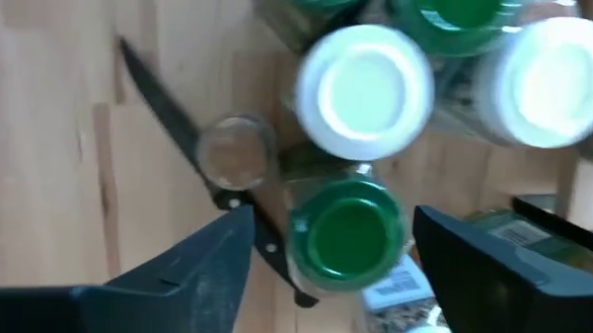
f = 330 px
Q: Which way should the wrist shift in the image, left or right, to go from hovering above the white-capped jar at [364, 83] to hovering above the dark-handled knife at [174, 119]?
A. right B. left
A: B
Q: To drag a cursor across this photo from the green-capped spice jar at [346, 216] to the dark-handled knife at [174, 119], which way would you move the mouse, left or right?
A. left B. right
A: A
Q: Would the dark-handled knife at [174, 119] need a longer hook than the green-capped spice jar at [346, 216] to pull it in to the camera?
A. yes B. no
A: A
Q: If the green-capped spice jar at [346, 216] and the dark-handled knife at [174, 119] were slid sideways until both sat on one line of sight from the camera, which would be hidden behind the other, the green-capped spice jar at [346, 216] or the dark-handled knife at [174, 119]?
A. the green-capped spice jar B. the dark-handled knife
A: B
